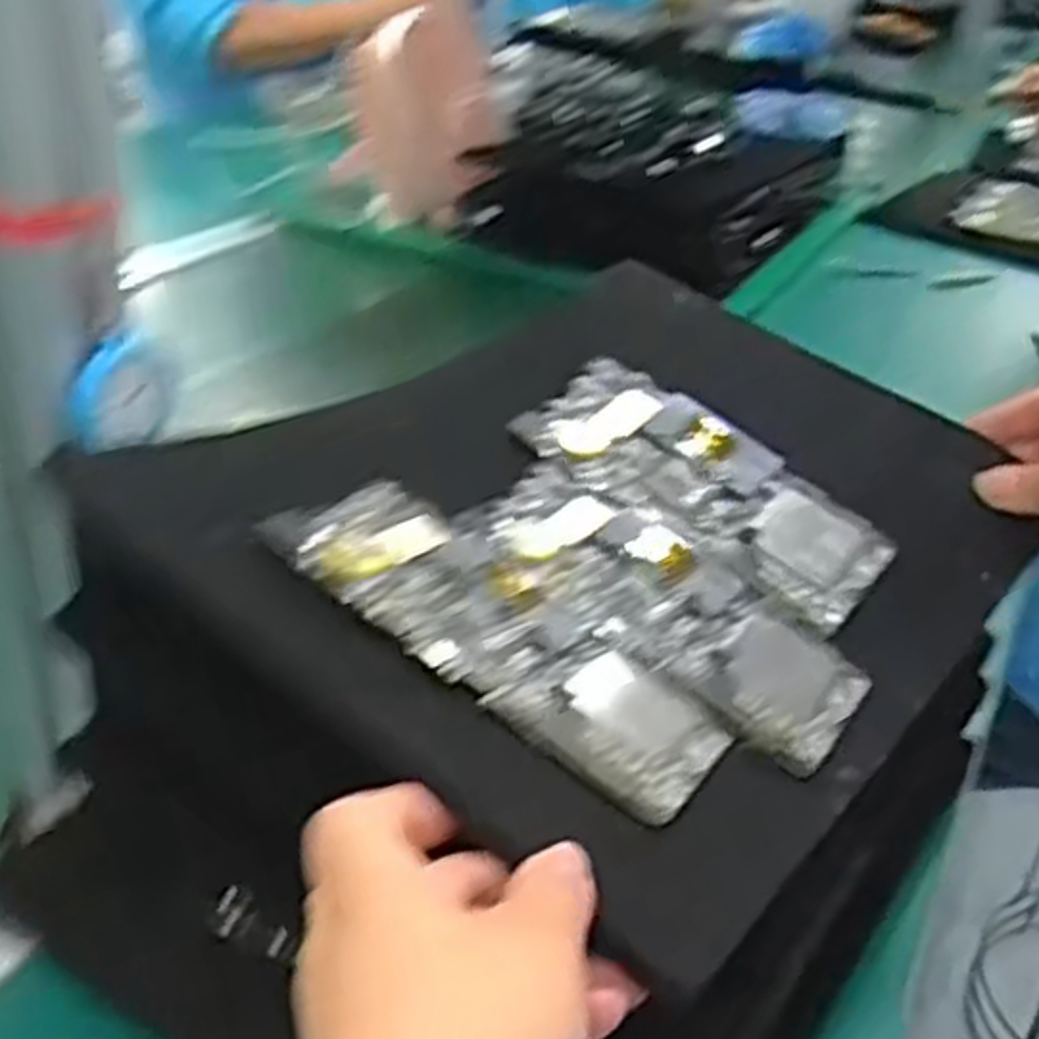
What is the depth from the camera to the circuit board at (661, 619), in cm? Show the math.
Edges: (515, 483), (843, 732)
Real span across the view ≈ 15.6 cm
Span in pixels = √((843 − 515)² + (732 − 483)²) = 412 px
Focal length ≈ 1280 px
Distance from the camera = focal length × real span / span in pixels = 1280 × 15.6 / 412 = 48.5 cm
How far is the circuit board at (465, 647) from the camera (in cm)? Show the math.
Edges: (292, 510), (688, 802)
Real span across the view ≈ 16.4 cm
Span in pixels = √((688 − 292)² + (802 − 510)²) = 492 px
Distance from the camera = focal length × real span / span in pixels = 1280 × 16.4 / 492 = 42.7 cm
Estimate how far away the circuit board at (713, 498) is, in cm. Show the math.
Edges: (555, 395), (870, 589)
Real span across the view ≈ 15.7 cm
Span in pixels = √((870 − 555)² + (589 − 395)²) = 370 px
Distance from the camera = focal length × real span / span in pixels = 1280 × 15.7 / 370 = 54.3 cm
